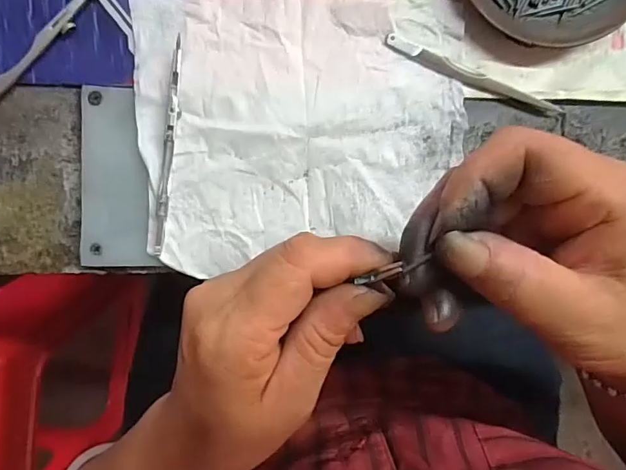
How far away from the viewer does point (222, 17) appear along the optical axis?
252mm

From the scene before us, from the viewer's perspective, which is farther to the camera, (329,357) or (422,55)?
(422,55)

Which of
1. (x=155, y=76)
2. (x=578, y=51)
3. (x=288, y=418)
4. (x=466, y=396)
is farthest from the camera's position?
(x=466, y=396)

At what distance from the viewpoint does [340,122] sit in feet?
0.85

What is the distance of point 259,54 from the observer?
0.25 metres

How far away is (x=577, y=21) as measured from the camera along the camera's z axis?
0.26m

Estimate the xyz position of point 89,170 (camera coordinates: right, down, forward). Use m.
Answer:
(-0.117, -0.034, 0.252)

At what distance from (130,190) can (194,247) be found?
4.4 cm

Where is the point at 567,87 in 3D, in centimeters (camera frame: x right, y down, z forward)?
(14.5, -8.4, 27.8)

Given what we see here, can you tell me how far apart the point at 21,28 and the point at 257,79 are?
0.12 metres

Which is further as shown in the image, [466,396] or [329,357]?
[466,396]

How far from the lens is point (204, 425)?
0.18 m

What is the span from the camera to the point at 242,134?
0.827ft

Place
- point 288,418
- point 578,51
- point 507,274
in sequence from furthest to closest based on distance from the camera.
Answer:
point 578,51
point 288,418
point 507,274

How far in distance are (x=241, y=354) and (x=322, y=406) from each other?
0.21 meters

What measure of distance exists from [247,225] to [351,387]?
16.8cm

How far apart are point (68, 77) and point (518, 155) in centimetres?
22.3

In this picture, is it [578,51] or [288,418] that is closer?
[288,418]

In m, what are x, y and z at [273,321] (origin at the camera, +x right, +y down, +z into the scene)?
(-0.014, 0.030, 0.168)

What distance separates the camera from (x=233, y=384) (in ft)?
0.56

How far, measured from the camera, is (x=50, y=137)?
0.837 feet

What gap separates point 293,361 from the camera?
0.606 feet

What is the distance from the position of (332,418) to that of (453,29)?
0.26m
